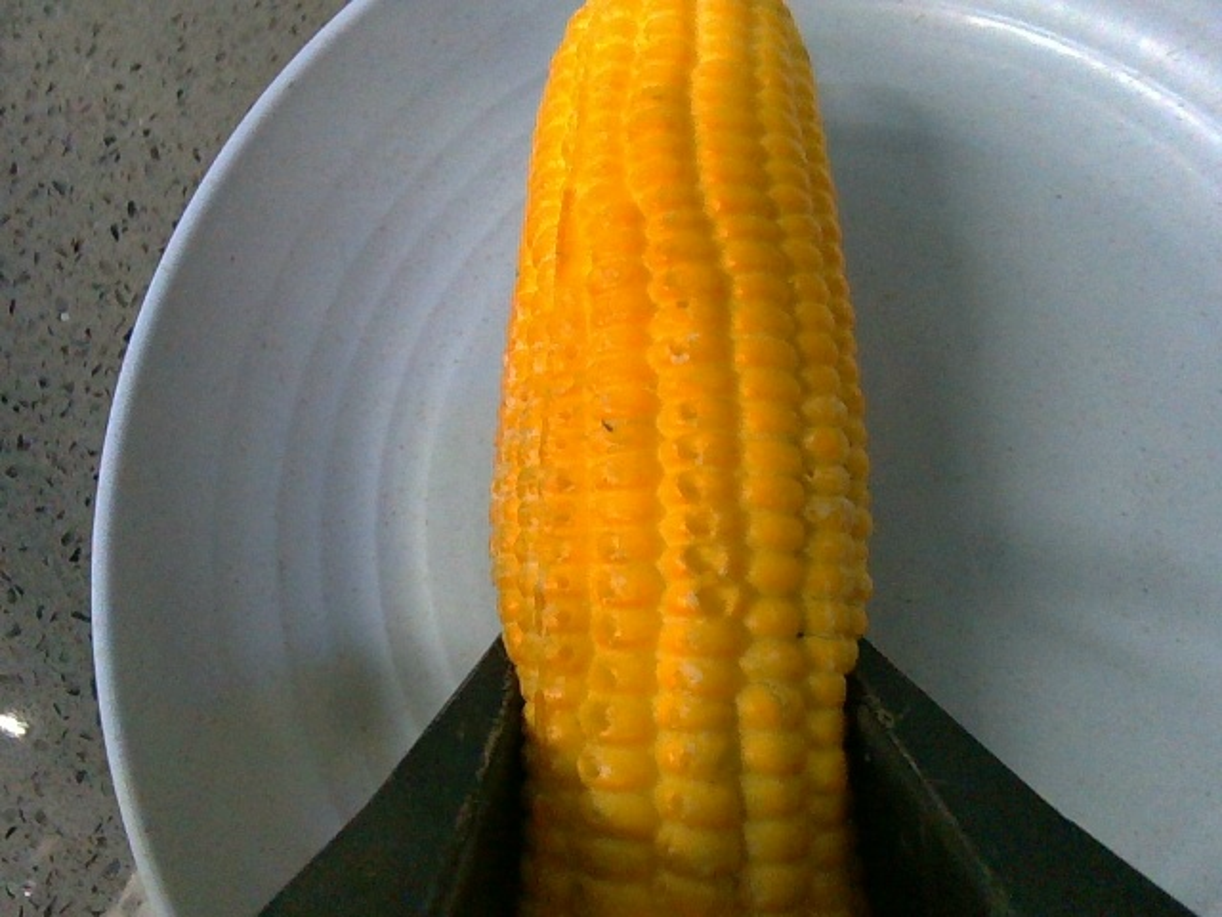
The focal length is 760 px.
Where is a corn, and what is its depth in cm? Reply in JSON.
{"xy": [680, 501], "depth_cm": 7.9}
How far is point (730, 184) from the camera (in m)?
0.091
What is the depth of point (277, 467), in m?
0.118
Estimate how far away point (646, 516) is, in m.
0.079
